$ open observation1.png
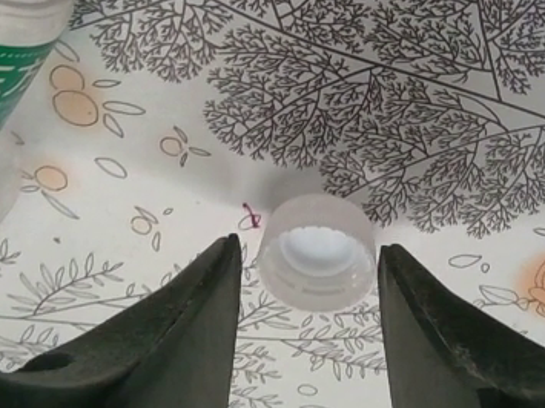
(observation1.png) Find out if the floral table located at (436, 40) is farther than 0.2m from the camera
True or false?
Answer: False.
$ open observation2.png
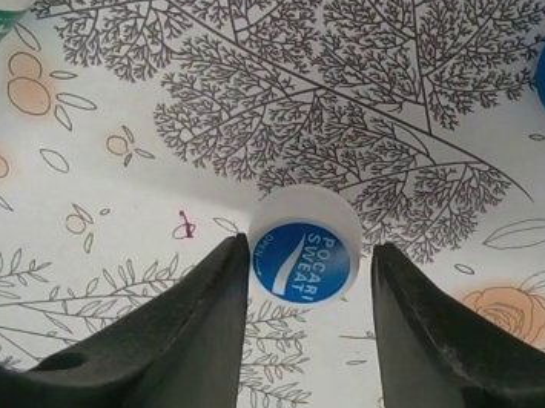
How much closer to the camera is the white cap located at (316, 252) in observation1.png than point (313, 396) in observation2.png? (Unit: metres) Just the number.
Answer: 0.052
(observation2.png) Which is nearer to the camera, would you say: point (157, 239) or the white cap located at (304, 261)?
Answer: white cap located at (304, 261)
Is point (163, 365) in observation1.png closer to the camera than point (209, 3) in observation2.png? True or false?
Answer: True.
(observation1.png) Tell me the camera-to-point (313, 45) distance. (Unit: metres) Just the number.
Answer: 0.132
